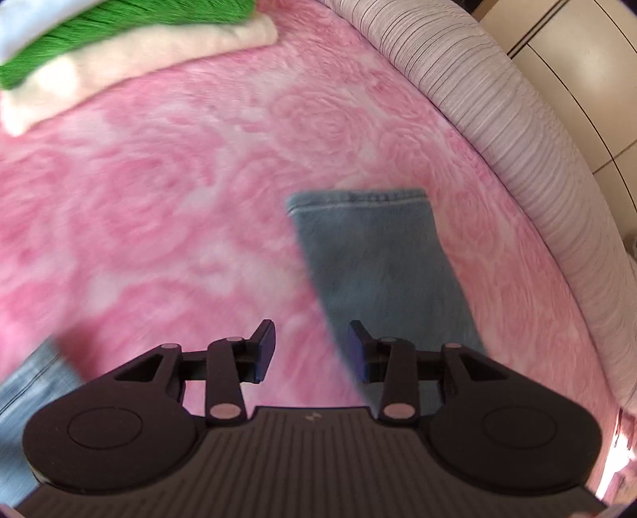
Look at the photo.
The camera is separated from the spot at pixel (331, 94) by 0.276 m.
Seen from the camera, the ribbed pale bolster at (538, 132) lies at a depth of 0.338 m.
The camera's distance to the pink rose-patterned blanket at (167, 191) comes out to 0.173 m.
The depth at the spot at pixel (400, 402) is 0.063 m.
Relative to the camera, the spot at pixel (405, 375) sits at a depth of 0.076 m.
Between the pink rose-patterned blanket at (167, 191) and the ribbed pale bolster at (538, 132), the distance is 0.499 m.
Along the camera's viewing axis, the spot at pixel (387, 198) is 0.251 m out.
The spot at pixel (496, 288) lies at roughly 0.281 m from the camera.
